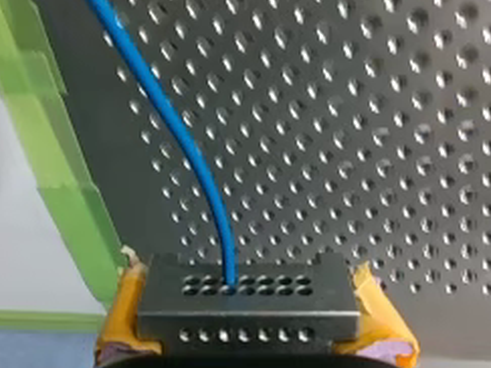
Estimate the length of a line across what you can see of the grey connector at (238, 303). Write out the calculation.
Actual size ≈ 4.4 cm
Opposite edges: (138, 303), (356, 303)
Size in pixels = 356 - 138 = 218 px
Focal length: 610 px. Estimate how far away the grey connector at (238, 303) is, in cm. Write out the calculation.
Distance from the camera = focal length × actual size / size in pixels = 610 × 4.4 / 218 = 12.3 cm
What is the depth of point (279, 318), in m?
0.12
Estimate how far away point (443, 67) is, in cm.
28.0
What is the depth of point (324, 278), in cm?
13.0
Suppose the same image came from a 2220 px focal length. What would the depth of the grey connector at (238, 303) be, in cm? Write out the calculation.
Distance from the camera = focal length × actual size / size in pixels = 2220 × 4.4 / 218 = 44.8 cm
